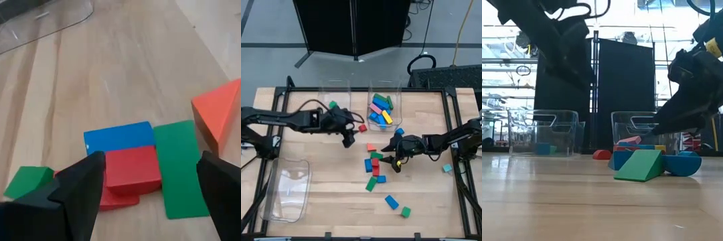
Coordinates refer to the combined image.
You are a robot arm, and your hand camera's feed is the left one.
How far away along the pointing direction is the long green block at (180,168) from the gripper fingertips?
3.5cm

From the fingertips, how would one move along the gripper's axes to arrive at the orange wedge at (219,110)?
5.0cm right, 0.9cm up and 4.9cm forward

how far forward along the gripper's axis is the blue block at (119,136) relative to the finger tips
7.3cm

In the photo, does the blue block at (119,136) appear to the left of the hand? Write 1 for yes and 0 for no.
1

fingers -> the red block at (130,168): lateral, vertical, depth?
1.2cm left, 3.0cm down and 3.8cm forward

